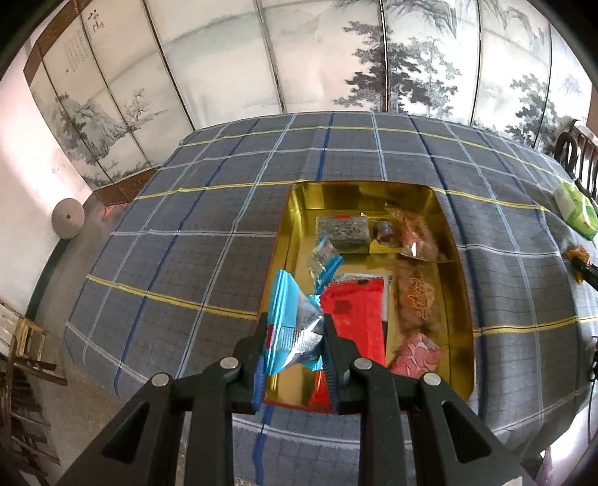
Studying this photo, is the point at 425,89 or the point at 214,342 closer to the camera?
the point at 214,342

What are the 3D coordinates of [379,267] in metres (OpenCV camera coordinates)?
(0.090, 0.010, 0.234)

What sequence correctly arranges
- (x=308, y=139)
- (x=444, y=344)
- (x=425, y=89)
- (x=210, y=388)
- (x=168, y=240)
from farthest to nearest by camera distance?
(x=425, y=89) > (x=308, y=139) > (x=168, y=240) > (x=444, y=344) > (x=210, y=388)

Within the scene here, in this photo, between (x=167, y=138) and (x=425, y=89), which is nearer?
(x=425, y=89)

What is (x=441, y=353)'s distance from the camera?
14.8cm

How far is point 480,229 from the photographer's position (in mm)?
240

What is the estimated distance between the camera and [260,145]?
1.475 feet

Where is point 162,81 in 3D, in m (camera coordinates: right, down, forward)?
(-0.676, -0.900, 0.757)

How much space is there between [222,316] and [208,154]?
1.339 feet

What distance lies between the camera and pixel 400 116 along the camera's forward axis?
18.36 inches

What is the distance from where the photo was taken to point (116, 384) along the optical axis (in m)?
0.196

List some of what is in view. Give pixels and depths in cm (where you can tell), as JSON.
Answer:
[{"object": "gold tin", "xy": [453, 239]}, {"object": "red packet", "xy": [355, 318], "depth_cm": 18.1}, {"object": "dark bar", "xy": [342, 230], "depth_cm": 24.1}]

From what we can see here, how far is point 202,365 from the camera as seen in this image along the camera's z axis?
206 millimetres

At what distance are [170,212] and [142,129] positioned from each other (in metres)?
1.182

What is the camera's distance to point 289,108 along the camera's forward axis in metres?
0.942

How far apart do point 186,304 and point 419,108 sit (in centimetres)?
115.3

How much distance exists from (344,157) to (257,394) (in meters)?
0.392

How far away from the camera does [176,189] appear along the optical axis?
16.17 inches
